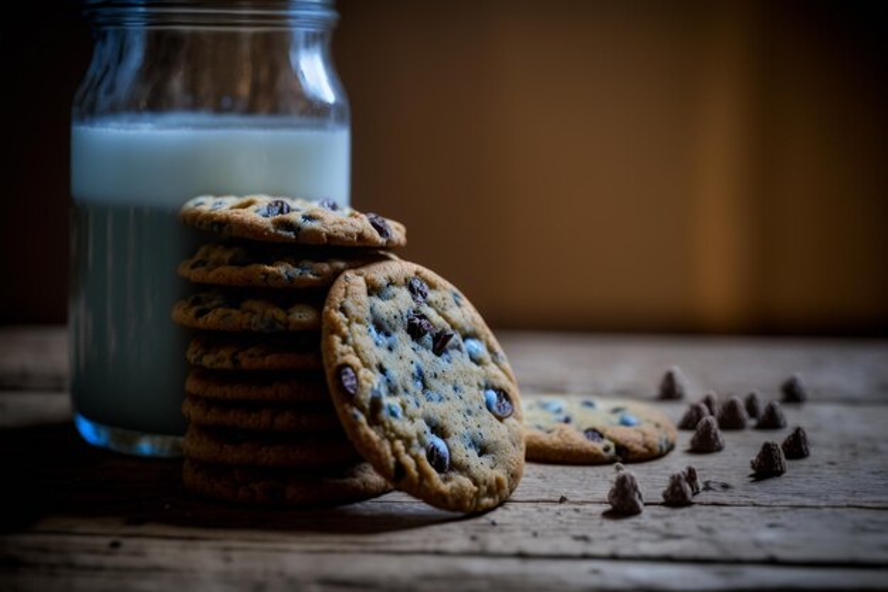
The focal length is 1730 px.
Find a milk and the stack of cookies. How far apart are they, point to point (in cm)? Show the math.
Milk: at (155, 246), depth ≈ 51.8 cm
Stack of cookies: at (270, 349), depth ≈ 46.9 cm
Gap in the image plane ≈ 4.9 cm
Depth gap = 51.8 - 46.9 = 4.9 cm
Straight-line distance = √(gap in the image plane² + depth gap²) = √(4.9² + 4.9²) = 6.9 cm
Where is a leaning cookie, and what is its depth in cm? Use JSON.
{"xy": [422, 386], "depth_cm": 47.8}
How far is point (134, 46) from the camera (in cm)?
52.7
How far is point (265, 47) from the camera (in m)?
0.543
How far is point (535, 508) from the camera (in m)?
0.477
